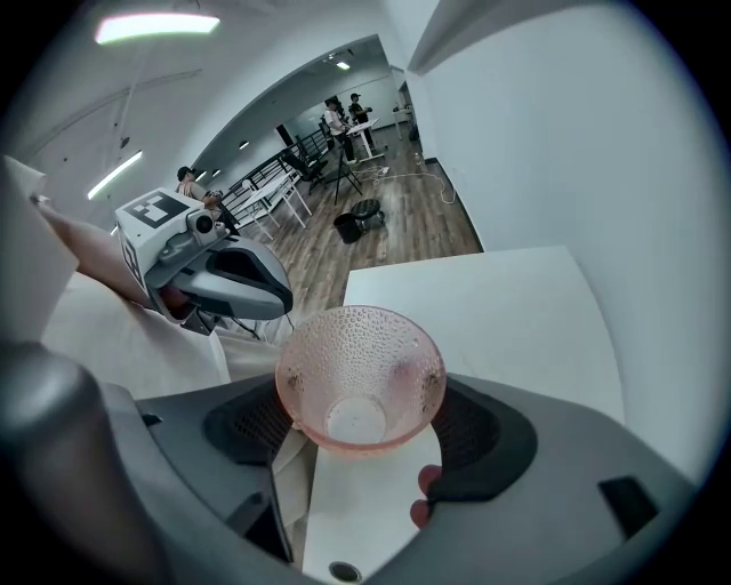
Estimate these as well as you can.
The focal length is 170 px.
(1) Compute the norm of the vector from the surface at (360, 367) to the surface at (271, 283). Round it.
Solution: 4 in
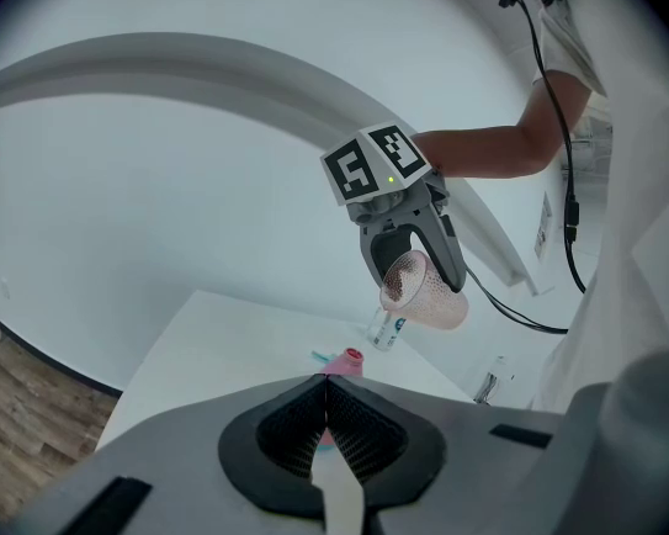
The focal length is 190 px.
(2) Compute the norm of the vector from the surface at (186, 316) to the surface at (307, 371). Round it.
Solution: 12 in
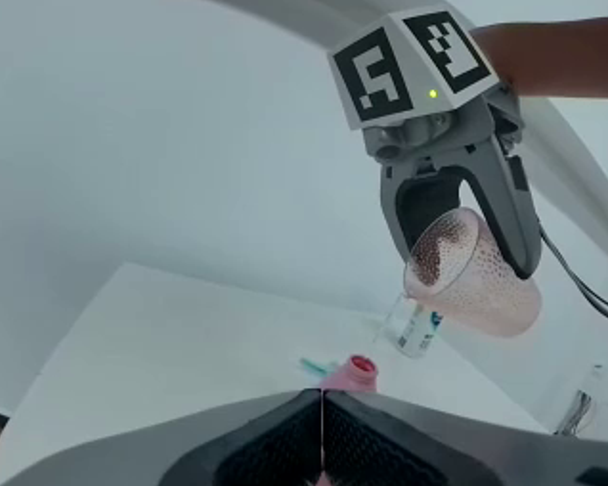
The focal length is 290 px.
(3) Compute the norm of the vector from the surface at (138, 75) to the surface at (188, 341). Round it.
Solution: 21 in
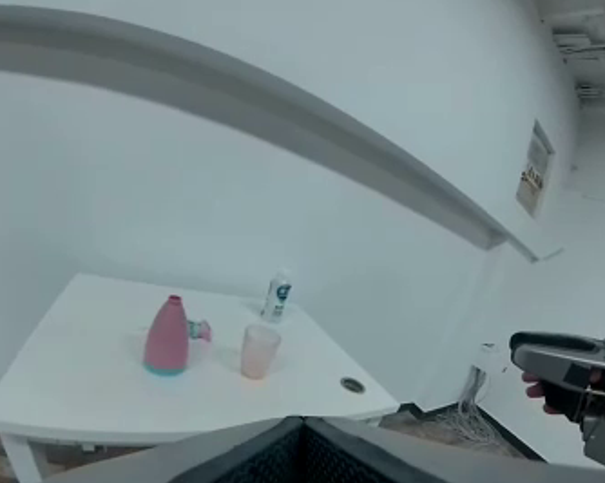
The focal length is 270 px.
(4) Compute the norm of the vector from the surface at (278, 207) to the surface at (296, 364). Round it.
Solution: 24 in
